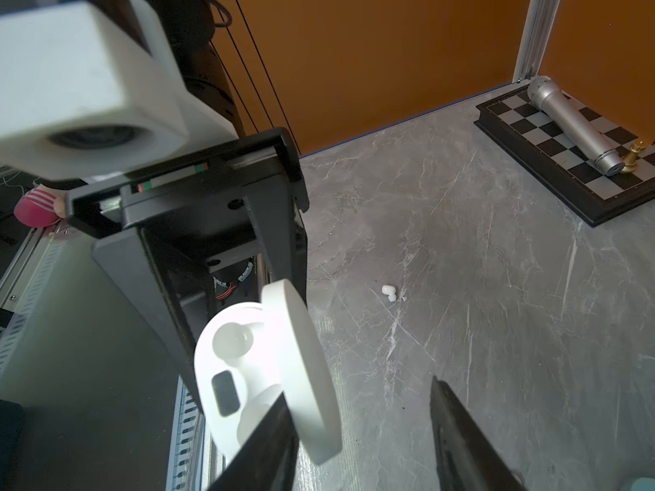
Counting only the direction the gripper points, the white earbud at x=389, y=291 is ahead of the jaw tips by 10.8in.
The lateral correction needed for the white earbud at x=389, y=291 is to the right.
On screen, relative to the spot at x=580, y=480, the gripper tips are higher.
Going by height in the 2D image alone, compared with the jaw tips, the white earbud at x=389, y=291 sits higher.
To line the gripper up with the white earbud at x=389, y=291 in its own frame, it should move 1.2in right and 6.3in down.
